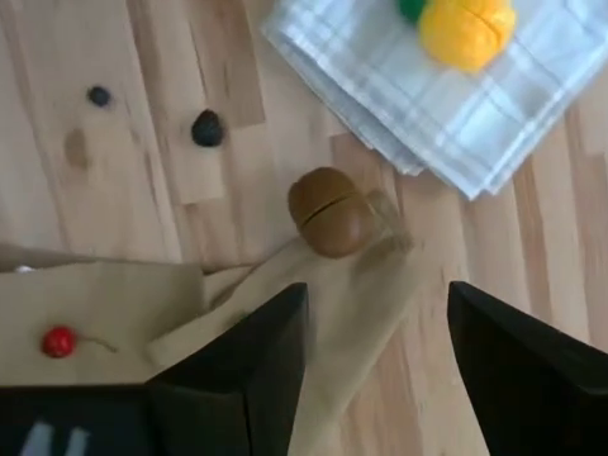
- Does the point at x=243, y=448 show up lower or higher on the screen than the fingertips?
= lower
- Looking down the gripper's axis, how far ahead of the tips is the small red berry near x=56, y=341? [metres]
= 0.175
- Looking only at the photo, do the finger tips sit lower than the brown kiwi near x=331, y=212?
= yes
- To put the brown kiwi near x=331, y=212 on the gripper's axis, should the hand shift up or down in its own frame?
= down
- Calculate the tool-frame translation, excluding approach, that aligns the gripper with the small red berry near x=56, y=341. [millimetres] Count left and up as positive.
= +240, -142
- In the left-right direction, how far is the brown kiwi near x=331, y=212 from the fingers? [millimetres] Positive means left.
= +20
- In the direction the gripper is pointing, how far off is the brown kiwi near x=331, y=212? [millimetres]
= 165
